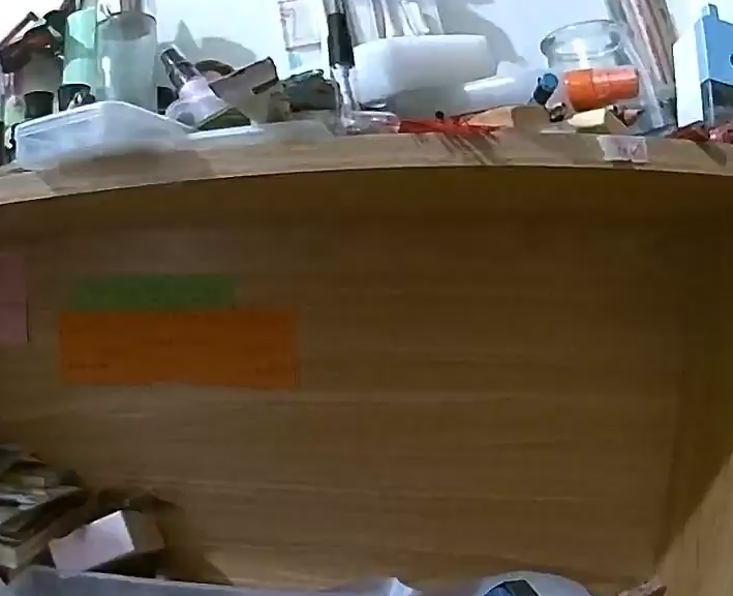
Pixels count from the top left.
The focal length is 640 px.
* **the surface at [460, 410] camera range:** 0.484 m
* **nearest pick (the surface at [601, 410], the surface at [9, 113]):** the surface at [9, 113]
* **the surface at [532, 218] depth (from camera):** 0.473 m
